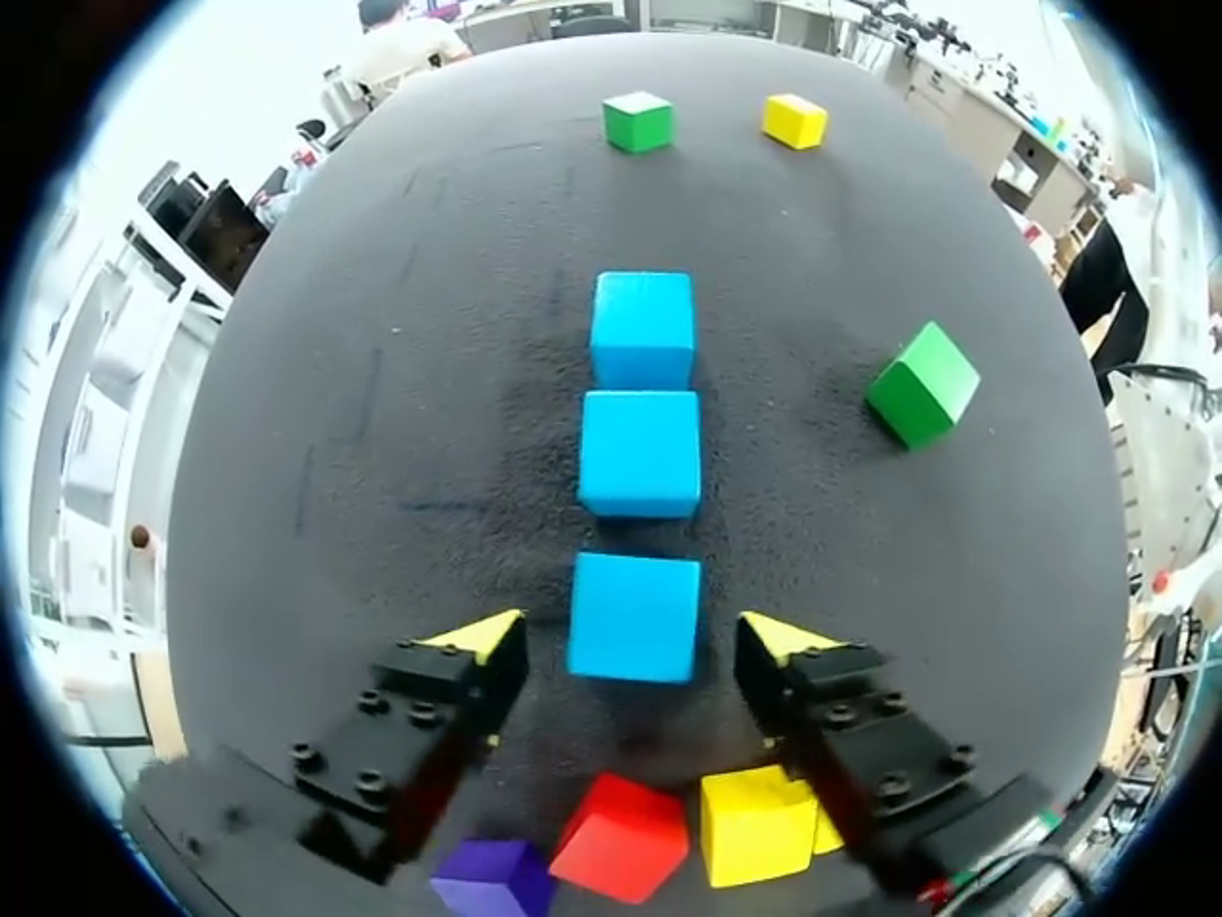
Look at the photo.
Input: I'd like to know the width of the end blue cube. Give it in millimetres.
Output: approximately 30 millimetres
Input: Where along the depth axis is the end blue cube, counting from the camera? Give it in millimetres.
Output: approximately 90 millimetres
